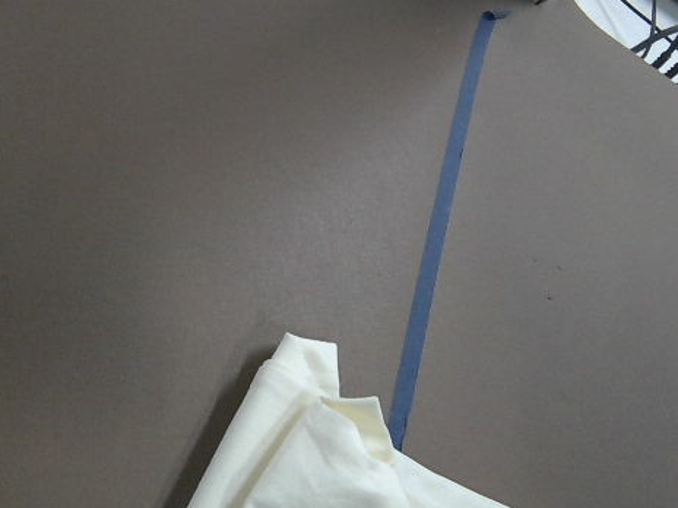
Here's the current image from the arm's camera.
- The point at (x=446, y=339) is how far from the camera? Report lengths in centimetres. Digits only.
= 31.6
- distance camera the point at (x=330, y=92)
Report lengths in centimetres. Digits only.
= 33.0
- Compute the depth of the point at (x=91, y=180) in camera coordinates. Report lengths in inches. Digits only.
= 10.0
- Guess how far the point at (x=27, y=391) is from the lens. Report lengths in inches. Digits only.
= 8.7
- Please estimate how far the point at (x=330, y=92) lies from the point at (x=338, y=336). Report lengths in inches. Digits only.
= 4.8
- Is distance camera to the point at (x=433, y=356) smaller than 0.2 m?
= No
